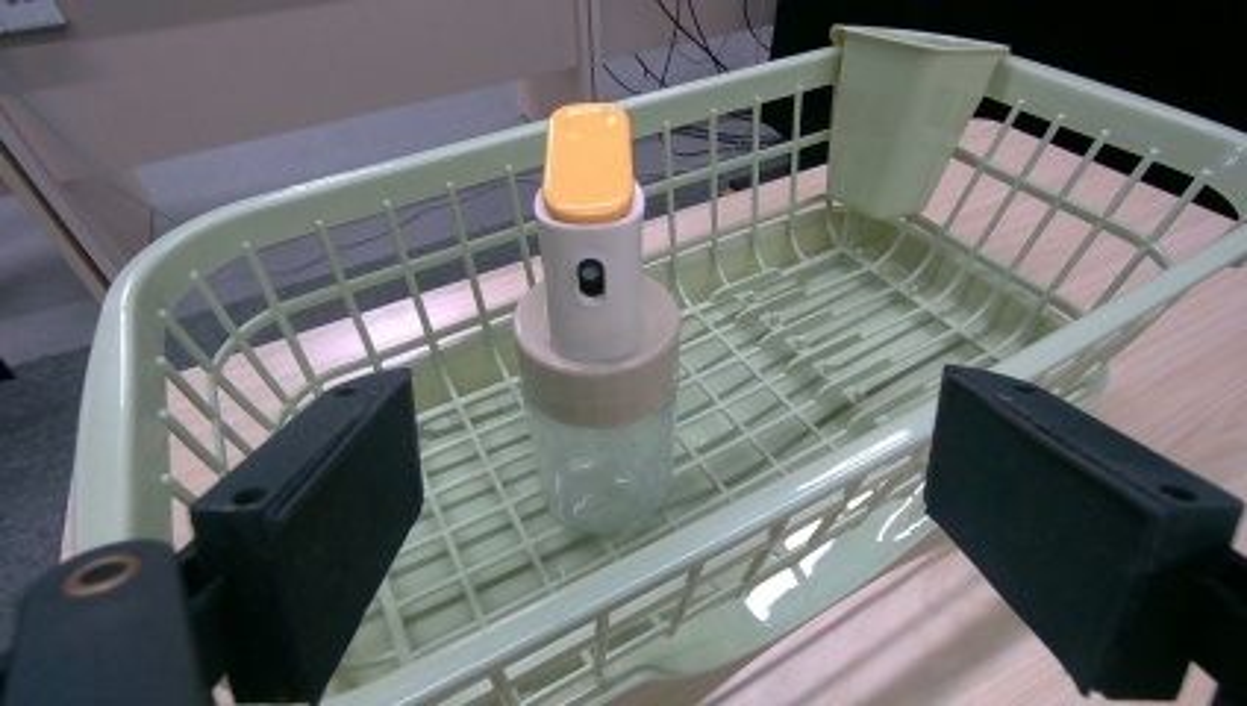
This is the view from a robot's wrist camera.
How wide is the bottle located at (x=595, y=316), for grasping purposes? 5.7 cm
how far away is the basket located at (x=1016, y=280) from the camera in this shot 35.2 cm
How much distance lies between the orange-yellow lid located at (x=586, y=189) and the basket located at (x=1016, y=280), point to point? 28.7 cm
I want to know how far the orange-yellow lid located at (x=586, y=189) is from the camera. 17.8 cm
